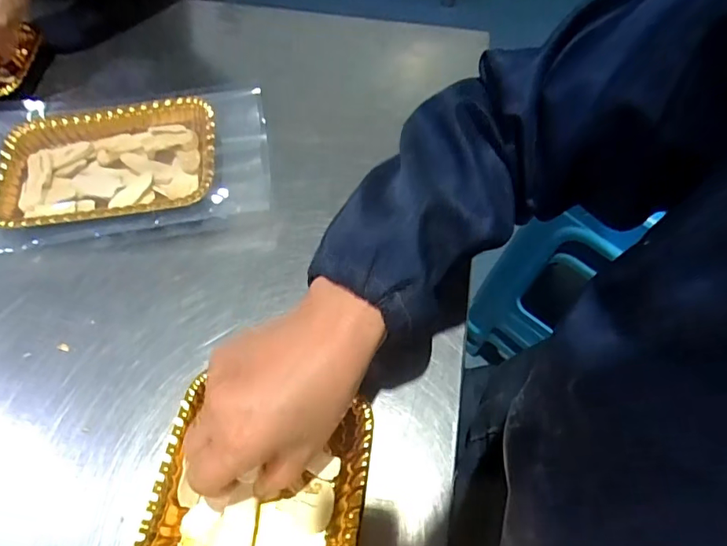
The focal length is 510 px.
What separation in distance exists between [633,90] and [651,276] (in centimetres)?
9.5

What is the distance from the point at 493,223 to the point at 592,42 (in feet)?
0.36

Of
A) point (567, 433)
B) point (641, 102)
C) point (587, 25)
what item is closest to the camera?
point (567, 433)

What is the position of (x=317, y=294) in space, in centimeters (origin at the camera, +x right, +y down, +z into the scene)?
(-2.6, 1.3, 29.2)

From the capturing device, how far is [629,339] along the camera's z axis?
22.6cm

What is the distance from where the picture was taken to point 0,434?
0.34 m

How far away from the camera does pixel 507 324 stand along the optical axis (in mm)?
1047

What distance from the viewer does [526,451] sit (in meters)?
0.24

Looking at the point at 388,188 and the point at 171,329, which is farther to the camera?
the point at 171,329

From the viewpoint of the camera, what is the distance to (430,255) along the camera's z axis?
0.30 meters

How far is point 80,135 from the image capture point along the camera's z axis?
48.9cm

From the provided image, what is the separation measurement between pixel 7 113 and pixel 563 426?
1.811 feet

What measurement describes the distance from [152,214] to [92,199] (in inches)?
2.97

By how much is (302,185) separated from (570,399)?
312 mm

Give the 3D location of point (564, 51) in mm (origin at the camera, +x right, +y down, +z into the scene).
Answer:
(116, -128, 307)

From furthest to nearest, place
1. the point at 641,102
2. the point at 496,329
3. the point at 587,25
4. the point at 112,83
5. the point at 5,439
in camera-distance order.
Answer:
the point at 496,329
the point at 112,83
the point at 5,439
the point at 587,25
the point at 641,102

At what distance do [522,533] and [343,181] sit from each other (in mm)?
331

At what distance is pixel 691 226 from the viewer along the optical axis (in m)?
0.20

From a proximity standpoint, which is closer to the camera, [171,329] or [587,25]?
[587,25]

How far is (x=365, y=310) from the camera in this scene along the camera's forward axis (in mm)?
282

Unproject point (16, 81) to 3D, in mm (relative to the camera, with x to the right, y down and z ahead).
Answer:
(-375, -207, 541)

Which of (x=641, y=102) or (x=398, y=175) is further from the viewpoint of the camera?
(x=398, y=175)

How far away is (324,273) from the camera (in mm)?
296
